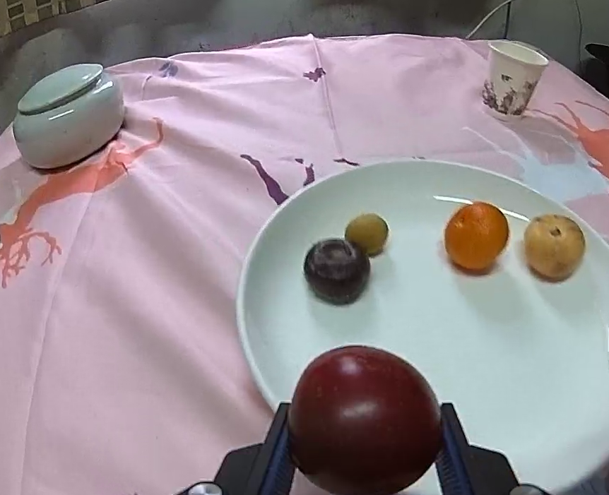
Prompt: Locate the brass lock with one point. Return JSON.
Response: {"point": null}

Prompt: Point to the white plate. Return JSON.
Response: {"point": [541, 420]}

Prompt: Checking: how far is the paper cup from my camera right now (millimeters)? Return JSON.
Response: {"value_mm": 415}

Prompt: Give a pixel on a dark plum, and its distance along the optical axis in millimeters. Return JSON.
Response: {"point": [338, 272], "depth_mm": 257}

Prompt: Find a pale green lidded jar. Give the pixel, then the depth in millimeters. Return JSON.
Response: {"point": [69, 116], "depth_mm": 399}

